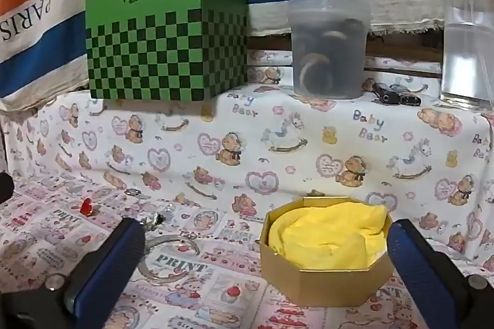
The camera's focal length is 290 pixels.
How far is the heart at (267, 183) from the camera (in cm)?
31.6
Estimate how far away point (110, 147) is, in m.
0.352
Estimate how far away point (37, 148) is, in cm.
40.5
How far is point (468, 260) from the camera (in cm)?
22.7
